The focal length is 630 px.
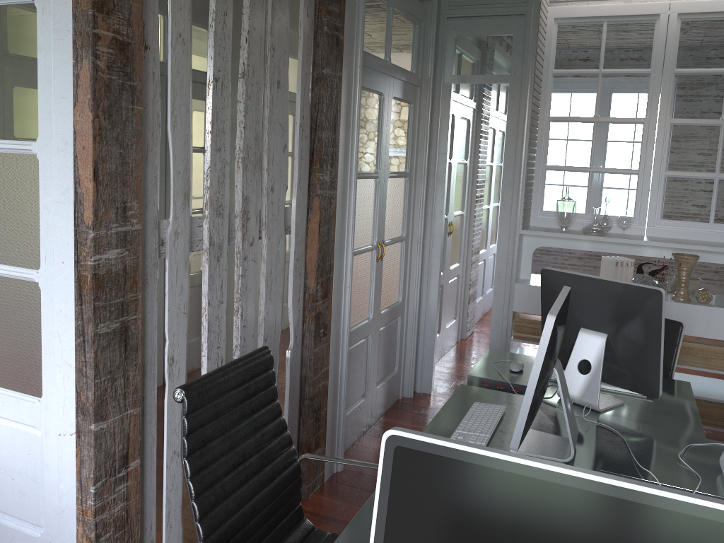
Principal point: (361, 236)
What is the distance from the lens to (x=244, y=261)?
2.35 metres

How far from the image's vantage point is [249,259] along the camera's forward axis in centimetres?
238

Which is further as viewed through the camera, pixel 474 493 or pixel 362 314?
pixel 362 314

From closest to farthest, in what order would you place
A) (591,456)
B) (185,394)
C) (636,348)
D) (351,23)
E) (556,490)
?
(556,490) < (185,394) < (591,456) < (636,348) < (351,23)

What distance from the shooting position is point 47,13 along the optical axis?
1.97 metres

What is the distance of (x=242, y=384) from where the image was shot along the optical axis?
1793mm

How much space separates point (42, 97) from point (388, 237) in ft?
7.24

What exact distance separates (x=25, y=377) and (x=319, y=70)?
65.2 inches

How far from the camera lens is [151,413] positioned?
195cm

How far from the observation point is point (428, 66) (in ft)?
13.2

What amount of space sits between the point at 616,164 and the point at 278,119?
8.44ft

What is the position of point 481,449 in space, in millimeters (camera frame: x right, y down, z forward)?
(169, 301, 886)

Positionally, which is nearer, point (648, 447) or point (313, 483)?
point (648, 447)

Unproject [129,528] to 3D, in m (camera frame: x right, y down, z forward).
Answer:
(-0.69, 0.86, 1.85)

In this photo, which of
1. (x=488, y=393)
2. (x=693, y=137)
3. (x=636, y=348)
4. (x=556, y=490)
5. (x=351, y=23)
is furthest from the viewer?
(x=693, y=137)

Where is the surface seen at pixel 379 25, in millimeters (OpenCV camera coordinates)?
(93, -1139, 3374)

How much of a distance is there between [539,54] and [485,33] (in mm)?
374

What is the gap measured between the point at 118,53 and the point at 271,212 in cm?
98

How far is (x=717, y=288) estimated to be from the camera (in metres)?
6.96

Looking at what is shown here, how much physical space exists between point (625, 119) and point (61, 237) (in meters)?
3.43

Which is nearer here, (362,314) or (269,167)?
(269,167)

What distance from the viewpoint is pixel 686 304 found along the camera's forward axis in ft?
12.1

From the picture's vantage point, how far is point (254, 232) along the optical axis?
2399mm
